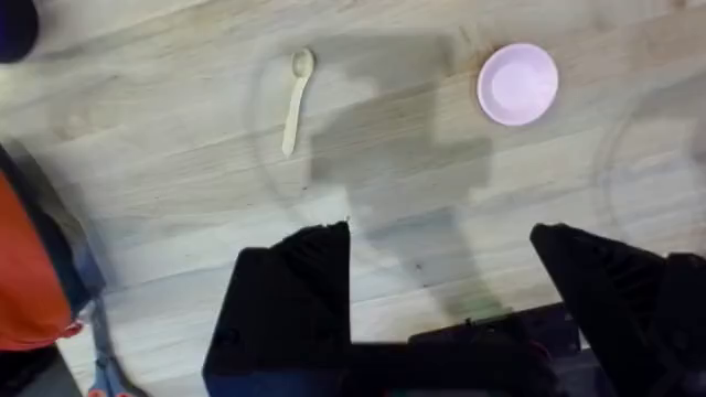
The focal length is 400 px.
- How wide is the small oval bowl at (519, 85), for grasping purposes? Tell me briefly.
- roughly 8.0 centimetres
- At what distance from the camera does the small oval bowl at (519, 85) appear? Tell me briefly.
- Around 41.2 centimetres.
